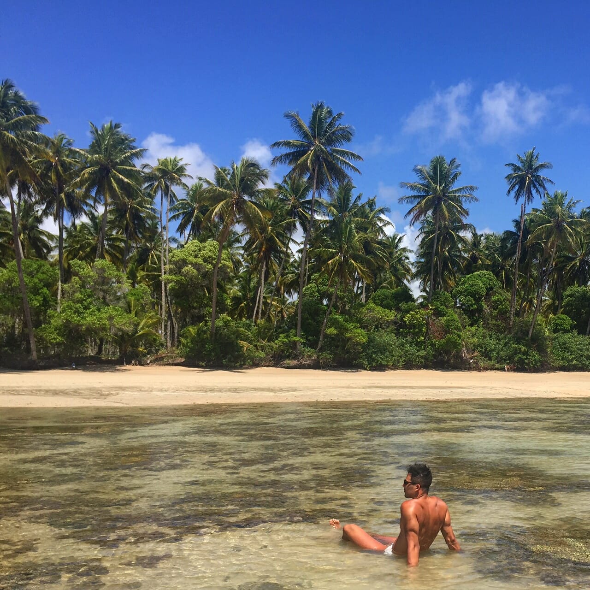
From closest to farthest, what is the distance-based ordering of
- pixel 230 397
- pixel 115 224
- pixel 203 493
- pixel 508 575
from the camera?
1. pixel 508 575
2. pixel 203 493
3. pixel 230 397
4. pixel 115 224

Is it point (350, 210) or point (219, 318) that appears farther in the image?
point (350, 210)

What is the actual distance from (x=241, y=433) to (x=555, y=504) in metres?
7.47

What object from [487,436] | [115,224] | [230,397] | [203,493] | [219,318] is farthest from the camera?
[115,224]

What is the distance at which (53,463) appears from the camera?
9.07 meters

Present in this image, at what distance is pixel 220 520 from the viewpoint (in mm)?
6395

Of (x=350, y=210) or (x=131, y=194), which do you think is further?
(x=350, y=210)

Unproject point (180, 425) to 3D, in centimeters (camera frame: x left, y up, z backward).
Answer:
(310, -353, -1368)

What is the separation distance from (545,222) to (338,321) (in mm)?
18252

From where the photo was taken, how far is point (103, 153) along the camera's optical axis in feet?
111

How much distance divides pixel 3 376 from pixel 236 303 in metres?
22.6

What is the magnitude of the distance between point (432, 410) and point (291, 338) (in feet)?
47.0

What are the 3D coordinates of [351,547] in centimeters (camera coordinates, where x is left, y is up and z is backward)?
(-60, -270, -541)

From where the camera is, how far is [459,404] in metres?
20.5

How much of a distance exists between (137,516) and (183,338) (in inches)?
987

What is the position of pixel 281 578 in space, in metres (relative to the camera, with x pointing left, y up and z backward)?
(0.13, -2.62, -4.68)

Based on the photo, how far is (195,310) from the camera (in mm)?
36062

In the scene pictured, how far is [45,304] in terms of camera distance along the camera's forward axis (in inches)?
1061

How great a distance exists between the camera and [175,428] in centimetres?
1316

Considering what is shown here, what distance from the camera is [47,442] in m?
10.9

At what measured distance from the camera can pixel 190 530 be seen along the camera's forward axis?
599 centimetres

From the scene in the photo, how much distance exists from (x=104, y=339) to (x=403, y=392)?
1734 cm
